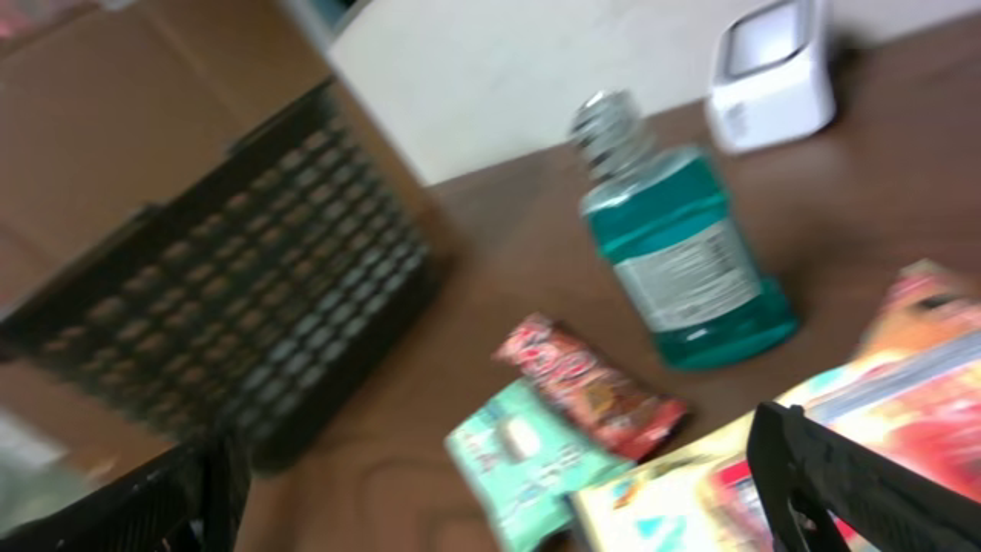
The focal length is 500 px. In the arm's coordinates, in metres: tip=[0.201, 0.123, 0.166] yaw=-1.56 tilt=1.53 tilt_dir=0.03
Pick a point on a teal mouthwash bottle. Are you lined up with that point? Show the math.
Teal mouthwash bottle: at (713, 307)
Going straight down, the gripper lands: below the picture
Error right in the picture ~ 0.066 m
Error up in the picture ~ 0.167 m
Picture right, in the arm's axes = (cos(yaw), sin(yaw)) = (cos(-1.56), sin(-1.56)) = (0.011, -1.000)
Picture up, in the arm's axes = (-sin(yaw), cos(yaw)) = (1.000, 0.011)
Move = error right * picture right + error up * picture up = 0.066 * (0.011, -1.000) + 0.167 * (1.000, 0.011) = (0.168, -0.064) m
Target = tip + move = (0.201, 0.123) + (0.168, -0.064) = (0.369, 0.059) m
Length of the move = sqrt(0.168**2 + (-0.064)**2) = 0.180 m
Lined up (within 0.02 m)? 0.180 >= 0.02, so no
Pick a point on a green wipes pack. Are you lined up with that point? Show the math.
Green wipes pack: at (526, 459)
Going straight down, the gripper lands: below the picture
Error right in the picture ~ -0.067 m
Error up in the picture ~ 0.140 m
Picture right, in the arm's axes = (cos(yaw), sin(yaw)) = (cos(-1.56), sin(-1.56)) = (0.011, -1.000)
Picture up, in the arm's axes = (-sin(yaw), cos(yaw)) = (1.000, 0.011)
Move = error right * picture right + error up * picture up = -0.067 * (0.011, -1.000) + 0.140 * (1.000, 0.011) = (0.139, 0.069) m
Target = tip + move = (0.201, 0.123) + (0.139, 0.069) = (0.340, 0.192) m
Length of the move = sqrt(0.139**2 + 0.069**2) = 0.155 m
Lined up (within 0.02 m)? 0.155 >= 0.02, so no
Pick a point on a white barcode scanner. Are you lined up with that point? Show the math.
White barcode scanner: at (771, 97)
Going straight down, the gripper lands: below the picture
Error right in the picture ~ 0.207 m
Error up in the picture ~ 0.371 m
Picture right, in the arm's axes = (cos(yaw), sin(yaw)) = (cos(-1.56), sin(-1.56)) = (0.011, -1.000)
Picture up, in the arm's axes = (-sin(yaw), cos(yaw)) = (1.000, 0.011)
Move = error right * picture right + error up * picture up = 0.207 * (0.011, -1.000) + 0.371 * (1.000, 0.011) = (0.373, -0.203) m
Target = tip + move = (0.201, 0.123) + (0.373, -0.203) = (0.574, -0.080) m
Length of the move = sqrt(0.373**2 + (-0.203)**2) = 0.425 m
Lined up (within 0.02 m)? 0.425 >= 0.02, so no
